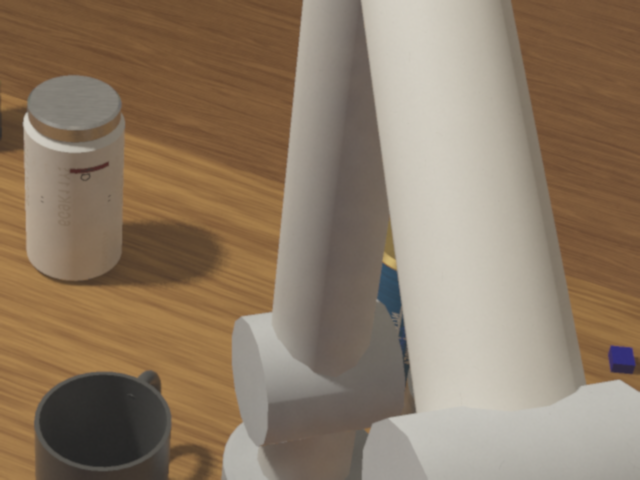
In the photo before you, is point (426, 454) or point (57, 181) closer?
point (426, 454)

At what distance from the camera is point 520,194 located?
617mm

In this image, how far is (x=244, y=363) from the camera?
1033 mm

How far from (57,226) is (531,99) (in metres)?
2.10

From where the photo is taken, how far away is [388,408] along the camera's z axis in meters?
1.02

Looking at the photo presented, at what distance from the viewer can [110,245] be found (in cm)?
125.0

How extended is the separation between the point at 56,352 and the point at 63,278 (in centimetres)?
7.6

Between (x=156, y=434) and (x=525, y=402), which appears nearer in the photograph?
(x=525, y=402)

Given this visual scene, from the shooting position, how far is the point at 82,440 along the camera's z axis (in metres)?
1.09

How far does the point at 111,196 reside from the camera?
4.000ft

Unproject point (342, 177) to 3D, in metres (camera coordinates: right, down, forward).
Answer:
(0.013, -0.035, 0.903)

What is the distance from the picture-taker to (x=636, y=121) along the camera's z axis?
3187 millimetres

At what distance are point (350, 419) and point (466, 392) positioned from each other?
45.1 centimetres

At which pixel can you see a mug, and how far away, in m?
(103, 429), 1.085 m

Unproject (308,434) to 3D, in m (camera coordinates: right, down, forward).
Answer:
(-0.007, 0.123, 1.018)

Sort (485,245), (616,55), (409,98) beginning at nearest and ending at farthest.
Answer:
(485,245) → (409,98) → (616,55)

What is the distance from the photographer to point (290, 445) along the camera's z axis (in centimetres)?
104.3

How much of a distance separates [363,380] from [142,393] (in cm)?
15.2
